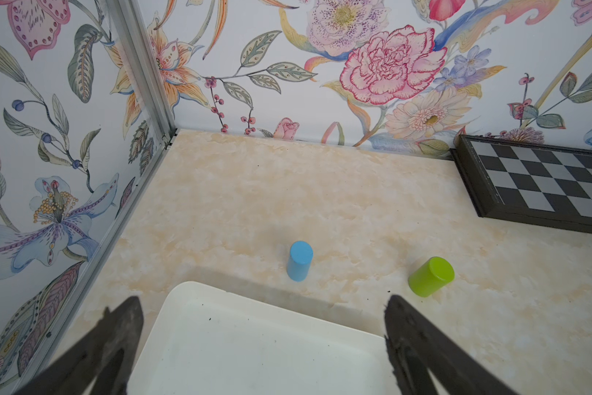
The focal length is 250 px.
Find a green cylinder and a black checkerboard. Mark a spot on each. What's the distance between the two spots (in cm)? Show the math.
Green cylinder: pixel (434, 274), depth ≈ 29.7 cm
Black checkerboard: pixel (543, 184), depth ≈ 41.3 cm
Offset across the image ≈ 28.0 cm
Depth offset = 41.3 − 29.7 = 11.6 cm
Straight-line distance = √(offset across the image² + depth offset²) = √(28.0² + 11.6²) = 30.3 cm
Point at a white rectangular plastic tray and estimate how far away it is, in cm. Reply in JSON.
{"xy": [226, 344], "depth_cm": 29.5}
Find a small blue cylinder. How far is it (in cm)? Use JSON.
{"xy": [302, 251], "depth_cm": 31.3}
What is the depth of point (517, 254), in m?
0.37
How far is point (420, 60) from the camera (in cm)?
40.8
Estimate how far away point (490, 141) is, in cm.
47.7
